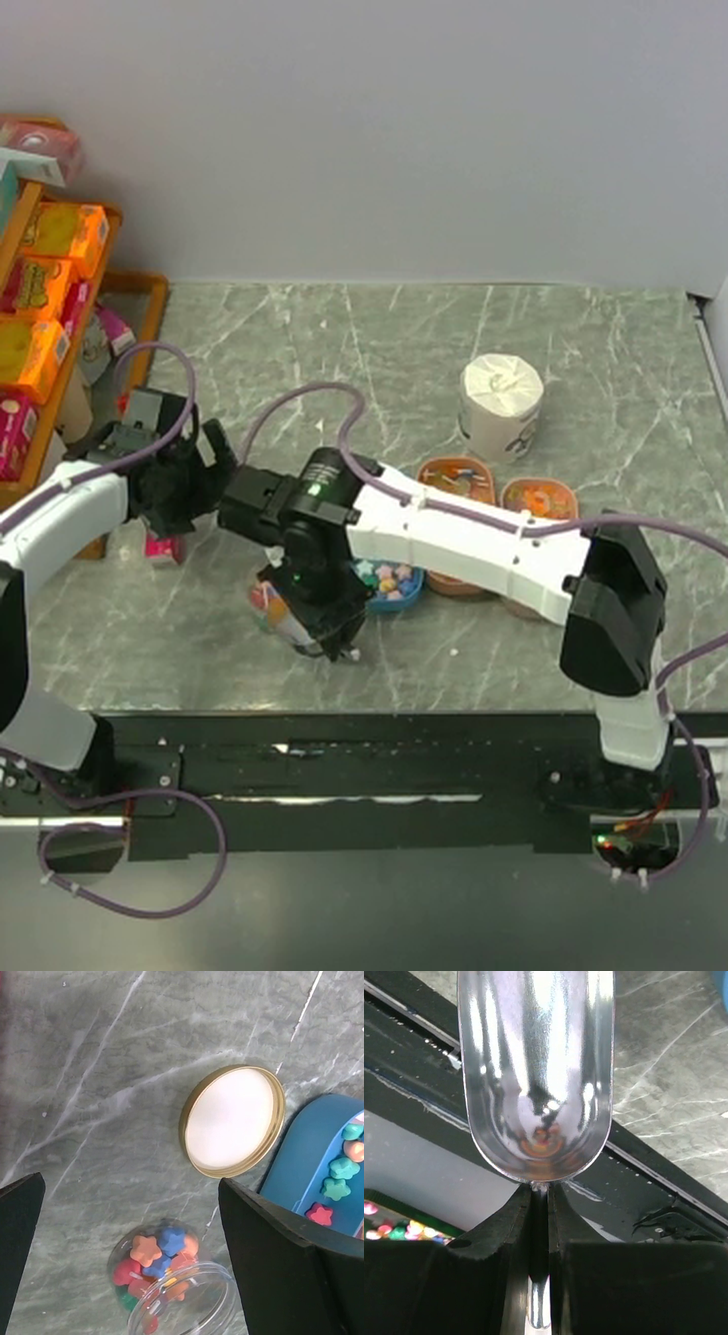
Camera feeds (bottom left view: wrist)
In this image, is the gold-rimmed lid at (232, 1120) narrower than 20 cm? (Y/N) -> Y
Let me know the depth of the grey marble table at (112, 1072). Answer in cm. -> About 18.4 cm from the camera.
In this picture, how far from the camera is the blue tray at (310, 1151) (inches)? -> 9.1 in from the camera.
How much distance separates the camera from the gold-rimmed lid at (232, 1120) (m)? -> Looks like 0.232 m.
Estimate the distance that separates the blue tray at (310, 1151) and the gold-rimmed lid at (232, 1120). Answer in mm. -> Somewhere around 64 mm.
